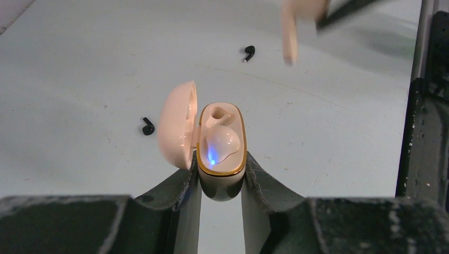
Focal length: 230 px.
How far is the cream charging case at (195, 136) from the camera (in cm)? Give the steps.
Real size ≈ 4.2 cm
Endpoints: (160, 115), (245, 165)
Size in the image = √((245 − 160)² + (165 − 115)²) = 99 px
Distance from the camera = focal length × real size / size in the image = 230 × 4.2 / 99 = 9.8 cm
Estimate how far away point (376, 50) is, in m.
0.416
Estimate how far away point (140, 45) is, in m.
0.405
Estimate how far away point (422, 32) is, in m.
0.435
